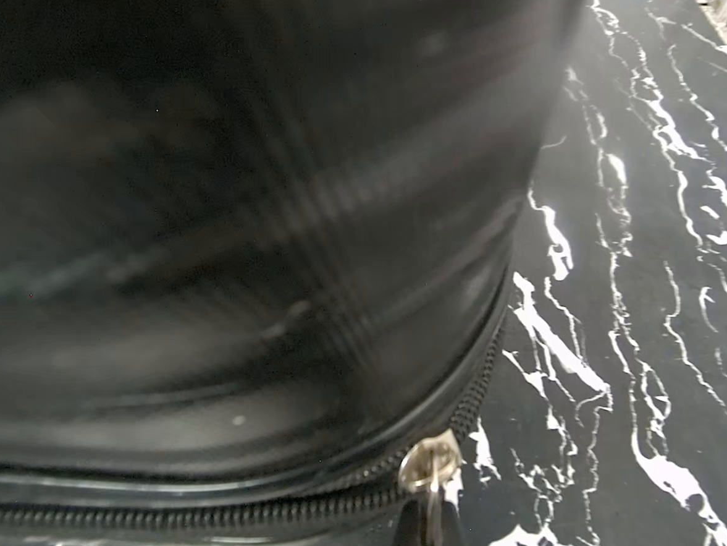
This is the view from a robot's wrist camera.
- farther from camera: the spot at pixel (674, 284) than the spot at pixel (571, 85)?
- no
- What's the distance to the spot at pixel (533, 332) from the camera position? [centimeters] Use a full sentence.
- The spot at pixel (533, 332) has a depth from the camera of 20.8cm.
- camera to the spot at pixel (613, 316) distance pls
[centimeters] Use a full sentence.
- The distance between the camera and the spot at pixel (613, 316) comes out to 20.7cm.
- camera to the spot at pixel (604, 177) longer than camera to the spot at pixel (528, 333)?
- yes
- Find the depth of the spot at pixel (603, 162). [centimeters] Use a full sentence.
- The distance from the camera to the spot at pixel (603, 162) is 26.8cm.
